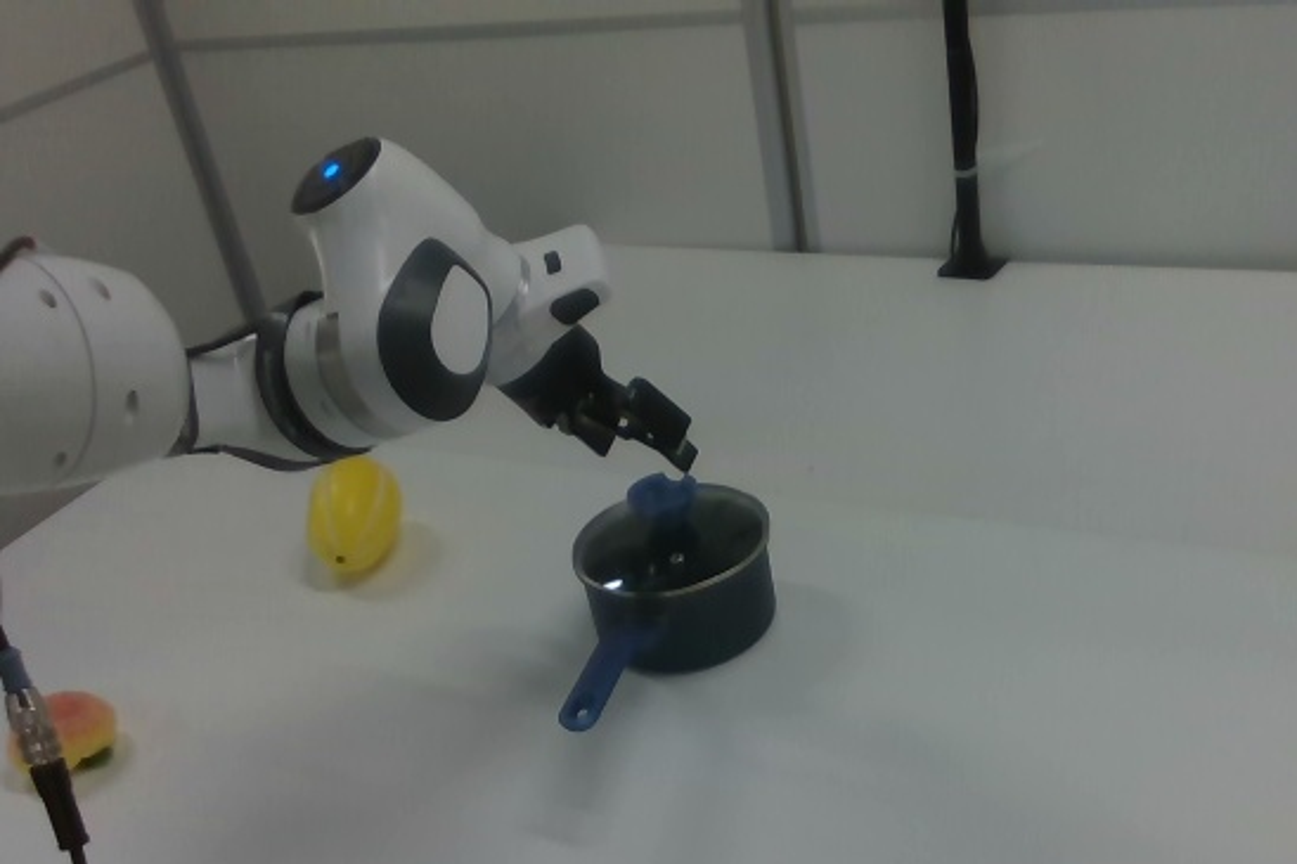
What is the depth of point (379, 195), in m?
0.866
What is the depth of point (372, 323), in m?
0.848
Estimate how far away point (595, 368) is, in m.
1.033
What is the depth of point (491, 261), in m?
0.942
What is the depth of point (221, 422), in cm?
86.6
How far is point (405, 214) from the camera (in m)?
0.879
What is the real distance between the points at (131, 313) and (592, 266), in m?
0.356
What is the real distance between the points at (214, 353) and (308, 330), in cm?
6.2
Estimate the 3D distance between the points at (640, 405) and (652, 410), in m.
0.014
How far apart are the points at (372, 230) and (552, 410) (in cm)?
20.8
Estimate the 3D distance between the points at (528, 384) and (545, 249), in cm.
9.3
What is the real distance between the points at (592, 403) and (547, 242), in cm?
12.3
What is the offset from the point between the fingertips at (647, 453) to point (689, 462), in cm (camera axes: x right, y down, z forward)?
3.6, 1.1, -4.3
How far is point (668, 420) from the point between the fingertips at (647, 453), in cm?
7.9
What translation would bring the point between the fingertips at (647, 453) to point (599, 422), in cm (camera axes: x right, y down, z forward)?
-2.9, -1.6, -8.1
